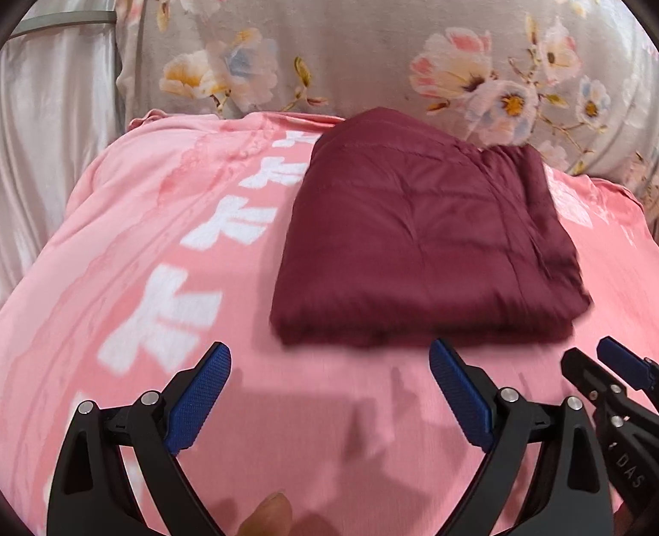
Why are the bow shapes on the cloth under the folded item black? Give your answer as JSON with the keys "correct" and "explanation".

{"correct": false, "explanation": "The bow shapes aren't black; they are white, on a pink cloth."}

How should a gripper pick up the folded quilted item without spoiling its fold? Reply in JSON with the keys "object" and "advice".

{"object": "folded dark red quilted item", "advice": "Grip all the layers together at an edge, squeeze gently because it is soft and puffy, and lift slowly while keeping it level so it doesn't unfold."}

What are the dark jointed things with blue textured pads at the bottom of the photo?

Gripper fingers

What depth does the camera see the spot seen at x=371, y=53 at? Use meters.

~0.377 m

